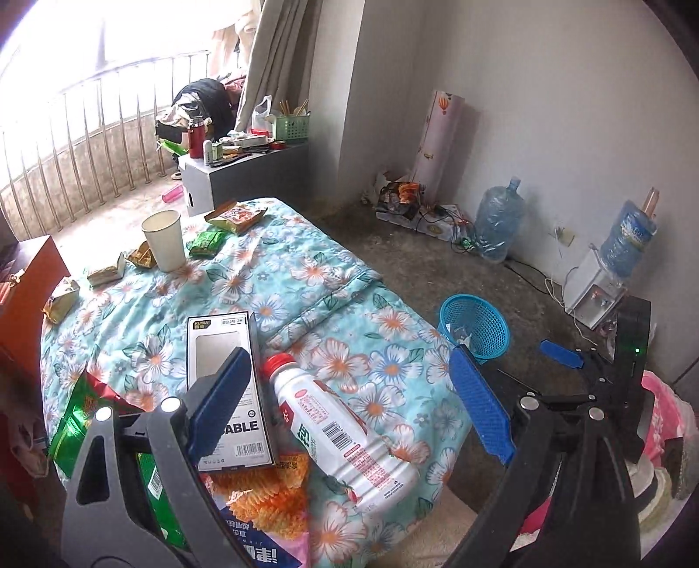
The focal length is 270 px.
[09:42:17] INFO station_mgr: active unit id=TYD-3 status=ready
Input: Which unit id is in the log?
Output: TYD-3
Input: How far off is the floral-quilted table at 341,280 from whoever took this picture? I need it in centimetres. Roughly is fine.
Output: 42 cm
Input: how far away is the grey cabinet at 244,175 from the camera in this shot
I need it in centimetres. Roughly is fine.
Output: 102 cm
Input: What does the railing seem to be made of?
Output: The railing seems to be made of metal.
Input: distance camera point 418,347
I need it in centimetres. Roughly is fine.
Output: 36 cm
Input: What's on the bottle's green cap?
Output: The bottle's cap is red, not green.
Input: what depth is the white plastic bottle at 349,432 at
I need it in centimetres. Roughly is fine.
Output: 21 cm
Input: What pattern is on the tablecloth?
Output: Flowers and leaves
